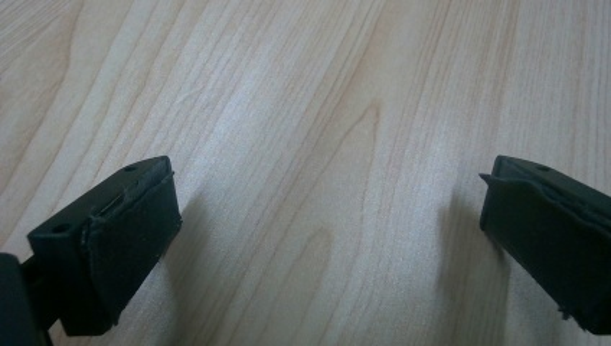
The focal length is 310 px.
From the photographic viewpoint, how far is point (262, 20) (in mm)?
126

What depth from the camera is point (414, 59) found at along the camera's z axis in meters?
0.119

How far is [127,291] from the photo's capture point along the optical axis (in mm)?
65

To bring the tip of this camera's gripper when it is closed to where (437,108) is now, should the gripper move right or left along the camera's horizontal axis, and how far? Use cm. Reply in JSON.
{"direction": "right", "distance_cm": 3.7}

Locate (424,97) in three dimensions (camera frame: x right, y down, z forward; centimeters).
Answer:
(4.4, -2.7, 11.3)

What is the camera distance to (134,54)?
0.391ft

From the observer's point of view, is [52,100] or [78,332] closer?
[78,332]

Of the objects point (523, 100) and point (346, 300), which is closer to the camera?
point (346, 300)

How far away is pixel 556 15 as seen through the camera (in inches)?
5.09

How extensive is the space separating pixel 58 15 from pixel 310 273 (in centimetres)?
14.4

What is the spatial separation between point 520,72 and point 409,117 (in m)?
0.050

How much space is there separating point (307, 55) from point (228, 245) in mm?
76

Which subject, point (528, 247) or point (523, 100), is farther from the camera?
point (523, 100)

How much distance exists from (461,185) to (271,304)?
0.229ft

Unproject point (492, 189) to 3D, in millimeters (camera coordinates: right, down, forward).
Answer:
(50, 5, 82)

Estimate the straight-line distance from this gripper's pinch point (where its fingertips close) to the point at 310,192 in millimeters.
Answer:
17

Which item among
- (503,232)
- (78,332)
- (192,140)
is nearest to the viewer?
(78,332)

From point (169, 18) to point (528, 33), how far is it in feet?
0.480

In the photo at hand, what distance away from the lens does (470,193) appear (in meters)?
0.099

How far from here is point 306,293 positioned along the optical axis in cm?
8.6

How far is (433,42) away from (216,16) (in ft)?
0.288

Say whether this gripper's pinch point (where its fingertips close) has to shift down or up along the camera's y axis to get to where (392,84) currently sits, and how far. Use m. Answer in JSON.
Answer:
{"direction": "up", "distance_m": 0.039}

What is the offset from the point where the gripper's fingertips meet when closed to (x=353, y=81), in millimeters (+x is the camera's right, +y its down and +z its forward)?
(8, -40, 3)

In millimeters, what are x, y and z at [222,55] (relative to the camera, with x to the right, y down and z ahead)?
(-31, -45, 119)

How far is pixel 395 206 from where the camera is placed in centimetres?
9.7

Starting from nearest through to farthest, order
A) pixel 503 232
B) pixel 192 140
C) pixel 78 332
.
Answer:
1. pixel 78 332
2. pixel 503 232
3. pixel 192 140

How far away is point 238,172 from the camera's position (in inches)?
3.95
